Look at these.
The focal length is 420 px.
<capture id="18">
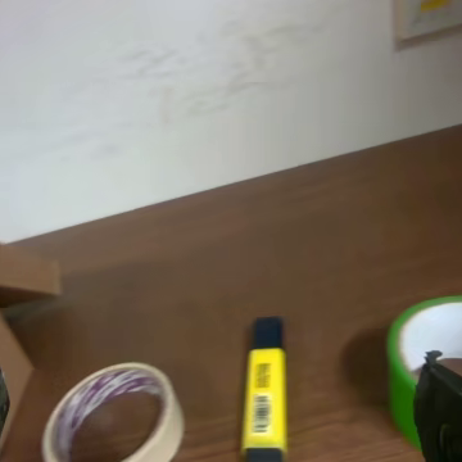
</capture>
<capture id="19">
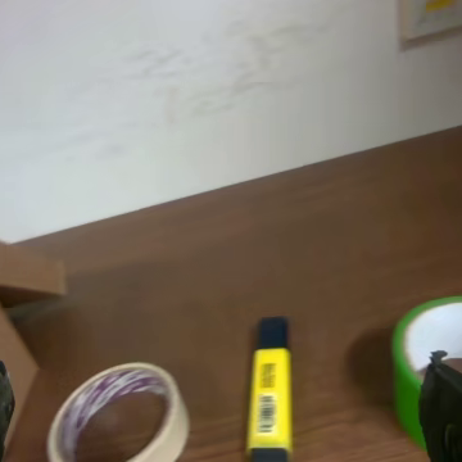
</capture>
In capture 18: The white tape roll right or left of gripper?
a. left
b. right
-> a. left
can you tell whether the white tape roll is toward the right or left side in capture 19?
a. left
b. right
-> a. left
